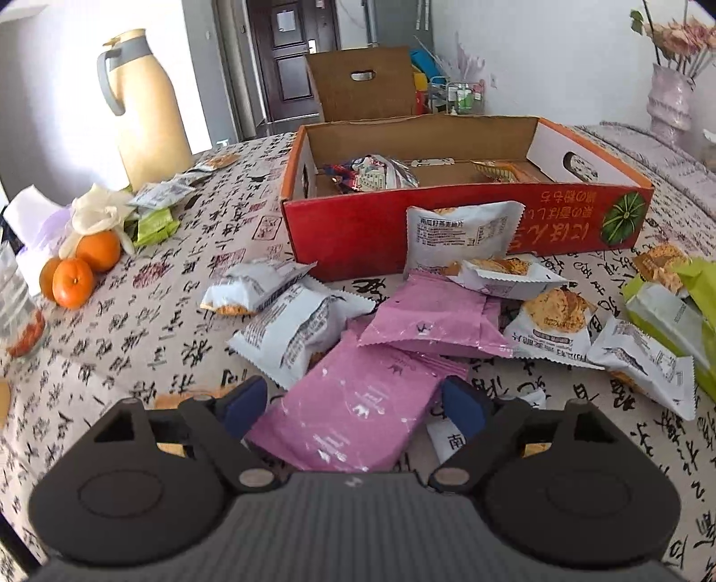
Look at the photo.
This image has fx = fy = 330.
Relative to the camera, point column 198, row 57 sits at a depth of 1.989 meters.
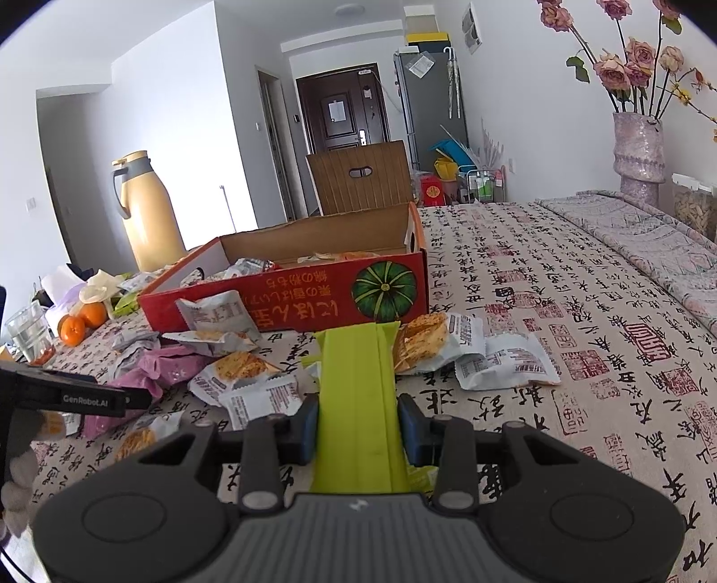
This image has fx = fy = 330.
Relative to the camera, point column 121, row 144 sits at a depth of 2.399 meters.
